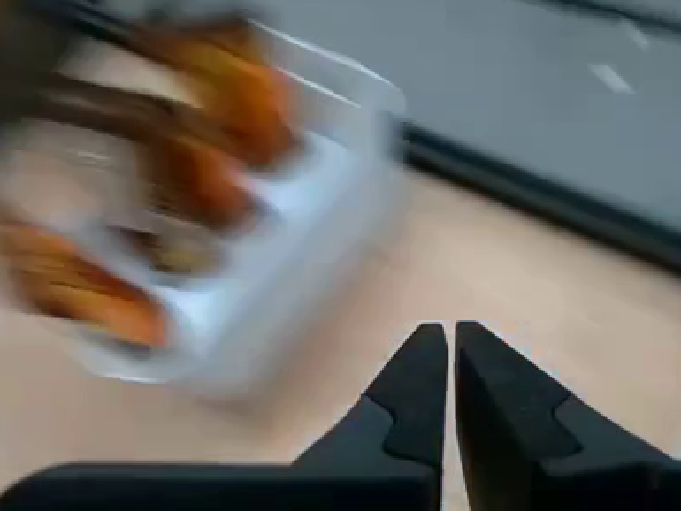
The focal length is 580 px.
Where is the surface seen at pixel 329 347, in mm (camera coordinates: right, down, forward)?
(-5, 51, 325)

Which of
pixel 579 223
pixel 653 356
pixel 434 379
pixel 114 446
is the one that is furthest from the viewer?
pixel 114 446

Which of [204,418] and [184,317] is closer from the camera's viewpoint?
[204,418]

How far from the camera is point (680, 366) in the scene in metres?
0.273

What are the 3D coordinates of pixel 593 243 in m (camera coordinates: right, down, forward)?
(0.144, -0.007, 0.313)

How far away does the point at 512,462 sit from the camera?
6.6cm

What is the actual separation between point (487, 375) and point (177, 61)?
0.296 meters

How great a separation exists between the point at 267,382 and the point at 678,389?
213 mm

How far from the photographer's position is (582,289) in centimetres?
30.4

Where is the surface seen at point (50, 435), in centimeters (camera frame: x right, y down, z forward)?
(-16.4, 10.2, 34.3)

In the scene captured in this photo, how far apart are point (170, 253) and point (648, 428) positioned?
0.271 metres

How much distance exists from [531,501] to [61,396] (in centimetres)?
35.0

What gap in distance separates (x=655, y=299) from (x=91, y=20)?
18.67 inches

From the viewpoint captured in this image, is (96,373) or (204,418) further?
(96,373)

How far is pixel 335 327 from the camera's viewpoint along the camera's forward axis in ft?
1.083

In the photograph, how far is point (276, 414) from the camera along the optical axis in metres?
0.315

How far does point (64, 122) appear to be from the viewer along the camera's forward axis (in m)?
0.301

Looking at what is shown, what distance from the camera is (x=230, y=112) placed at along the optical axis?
344 mm

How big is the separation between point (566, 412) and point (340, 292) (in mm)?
273

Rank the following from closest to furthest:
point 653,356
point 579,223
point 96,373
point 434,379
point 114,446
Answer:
point 434,379, point 653,356, point 579,223, point 114,446, point 96,373

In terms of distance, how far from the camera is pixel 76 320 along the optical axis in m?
0.271

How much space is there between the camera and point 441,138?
357mm

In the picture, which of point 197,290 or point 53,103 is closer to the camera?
point 53,103
